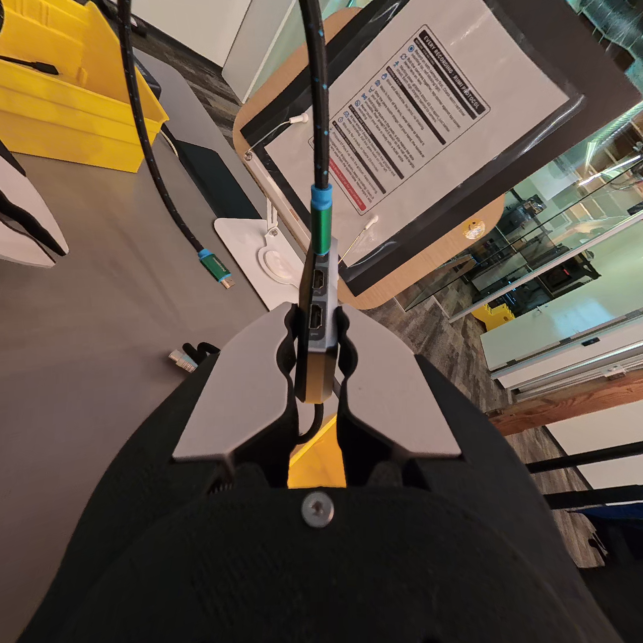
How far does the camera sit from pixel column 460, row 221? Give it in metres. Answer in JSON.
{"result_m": 0.324}
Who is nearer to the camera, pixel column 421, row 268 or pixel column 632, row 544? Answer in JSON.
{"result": "pixel column 421, row 268"}
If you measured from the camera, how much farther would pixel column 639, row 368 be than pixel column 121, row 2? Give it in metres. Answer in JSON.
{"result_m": 1.933}
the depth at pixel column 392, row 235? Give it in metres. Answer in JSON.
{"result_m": 0.346}
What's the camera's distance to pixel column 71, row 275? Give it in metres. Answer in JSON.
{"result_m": 0.280}
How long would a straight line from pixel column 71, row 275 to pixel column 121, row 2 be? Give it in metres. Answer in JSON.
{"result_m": 0.261}
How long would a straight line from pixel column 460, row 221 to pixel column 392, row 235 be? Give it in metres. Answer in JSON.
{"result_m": 0.080}
